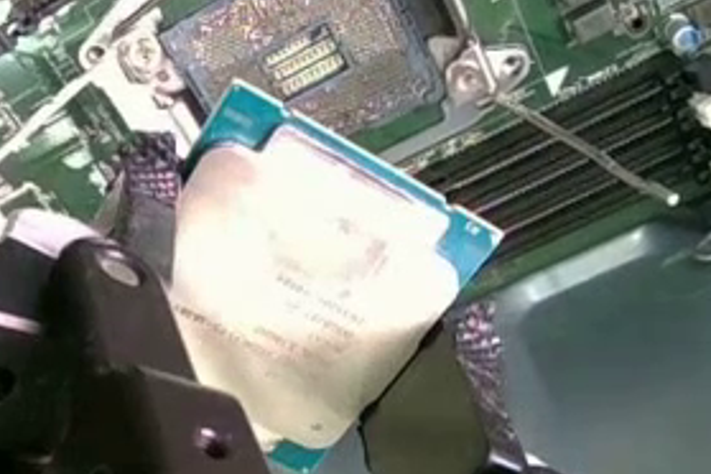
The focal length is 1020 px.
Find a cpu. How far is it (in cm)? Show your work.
Location: (317, 291)
Edges: (176, 220), (408, 358)
Apparent size = sqrt((408 - 176)^2 + (358 - 220)^2) = 270 px
Actual size ≈ 3.9 cm
Depth = focal length * actual size / apparent size = 1020 * 3.9 / 270 = 14.7 cm
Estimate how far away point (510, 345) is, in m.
0.29
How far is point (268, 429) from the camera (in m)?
0.15
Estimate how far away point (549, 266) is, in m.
0.30
